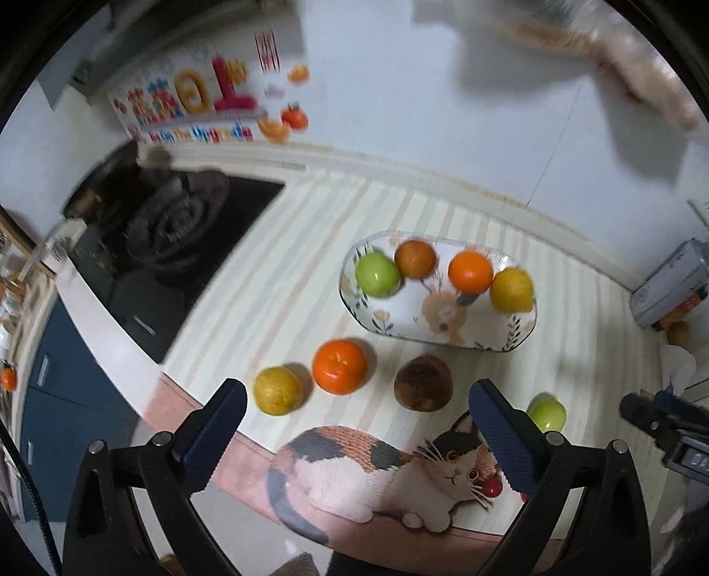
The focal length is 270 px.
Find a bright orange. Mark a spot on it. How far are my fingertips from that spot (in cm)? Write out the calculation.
Where the fingertips would meet: pixel (355, 371), depth ≈ 13.1 cm
Bright orange: pixel (340, 360), depth ≈ 28.8 cm
Forward = object depth - fingertip depth = 28.8 - 13.1 = 15.7 cm
Right of the fingertips ≈ -1.6 cm
Down from the fingertips ≈ 3.0 cm
Distance = sqrt(forward^2 + right^2 + down^2) = sqrt(15.7^2 + (-1.6)^2 + 3.0^2) = 16.1 cm
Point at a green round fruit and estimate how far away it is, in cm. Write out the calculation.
Pixel: (377, 277)
Edges: (366, 254), (388, 297)
Span in the image = sqrt((388 - 366)^2 + (297 - 254)^2) = 48 px
Physical span ≈ 6.0 cm
Depth = focal length * physical span / span in the image = 270 * 6.0 / 48 = 33.8 cm
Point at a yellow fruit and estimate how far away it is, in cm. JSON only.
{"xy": [277, 387], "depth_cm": 27.5}
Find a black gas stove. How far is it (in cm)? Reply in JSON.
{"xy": [153, 248], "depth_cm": 41.4}
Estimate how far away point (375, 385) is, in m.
0.321
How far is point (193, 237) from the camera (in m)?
0.420
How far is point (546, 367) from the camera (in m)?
0.313
